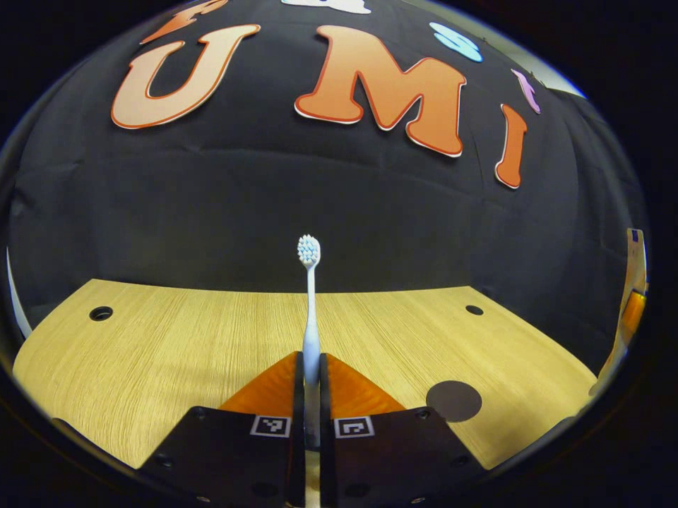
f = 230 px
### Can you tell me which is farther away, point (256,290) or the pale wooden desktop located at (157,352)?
Point (256,290) is the farther one.

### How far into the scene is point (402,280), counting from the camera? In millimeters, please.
Roughly 561mm.

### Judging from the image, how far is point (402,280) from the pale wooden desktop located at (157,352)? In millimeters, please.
Around 555mm, point to point.

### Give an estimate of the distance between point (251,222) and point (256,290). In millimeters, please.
It comes to 175mm.

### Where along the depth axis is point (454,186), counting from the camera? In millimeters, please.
It's roughly 464mm from the lens.

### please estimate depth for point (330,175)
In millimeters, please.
386mm from the camera.

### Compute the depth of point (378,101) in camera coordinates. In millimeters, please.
Point (378,101) sits about 331mm away.

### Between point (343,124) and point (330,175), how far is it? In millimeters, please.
I'd say 114mm.

